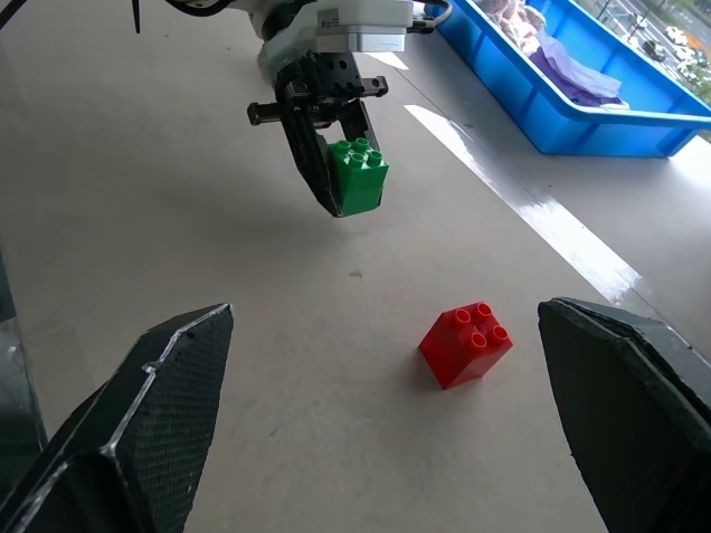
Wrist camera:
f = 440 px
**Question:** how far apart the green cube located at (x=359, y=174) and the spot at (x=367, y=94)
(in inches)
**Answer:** about 2.5 in

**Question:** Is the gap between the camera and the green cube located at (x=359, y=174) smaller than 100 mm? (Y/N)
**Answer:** N

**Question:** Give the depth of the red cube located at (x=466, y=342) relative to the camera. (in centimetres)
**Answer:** about 22.8 cm

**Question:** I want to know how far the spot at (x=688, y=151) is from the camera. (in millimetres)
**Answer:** about 606 mm

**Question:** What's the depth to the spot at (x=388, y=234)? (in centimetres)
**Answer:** about 31.9 cm

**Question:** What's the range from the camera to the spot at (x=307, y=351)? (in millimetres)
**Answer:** about 239 mm

